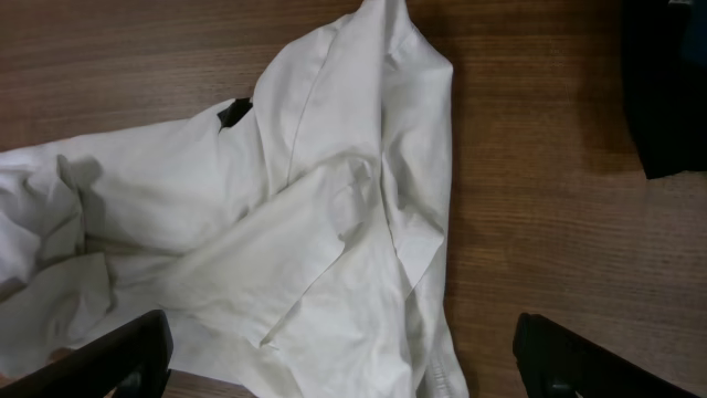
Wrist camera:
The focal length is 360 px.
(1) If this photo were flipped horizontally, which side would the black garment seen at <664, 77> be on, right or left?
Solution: Left.
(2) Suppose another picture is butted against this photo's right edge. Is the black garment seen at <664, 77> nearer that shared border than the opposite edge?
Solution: Yes.
